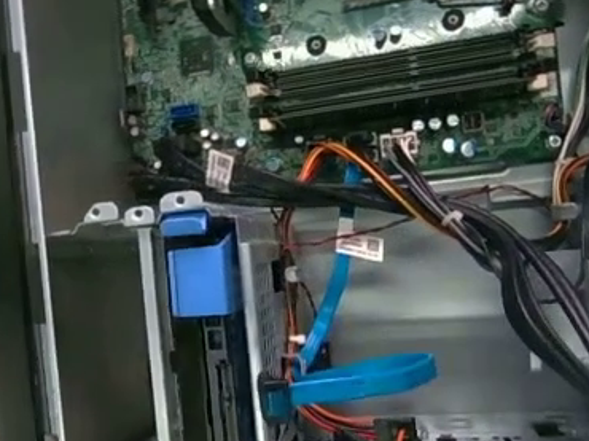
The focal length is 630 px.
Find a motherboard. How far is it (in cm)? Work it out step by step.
Pixel: (368, 11)
Opposite edges: (121, 22), (557, 22)
Span in pixels = 557 - 121 = 436 px
Actual span ≈ 25.1 cm
Depth = focal length · actual span / span in pixels = 630 · 25.1 / 436 = 36.3 cm
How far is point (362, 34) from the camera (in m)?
0.359
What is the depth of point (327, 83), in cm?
35.9
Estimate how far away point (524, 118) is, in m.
0.336
